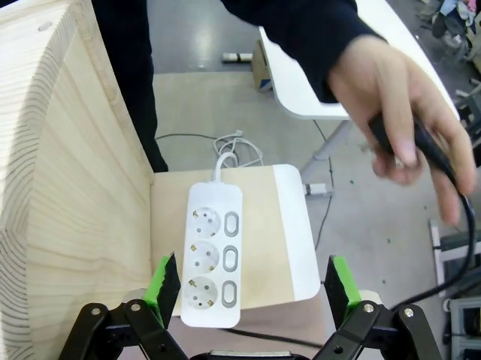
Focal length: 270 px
[request] Measure the light wood board @ (76, 174) to the white power strip @ (213, 249), straight line.
[reply] About 20.6 centimetres.
[request] What's the grasp width for the white power strip?
[reply] Close to 6.6 centimetres.
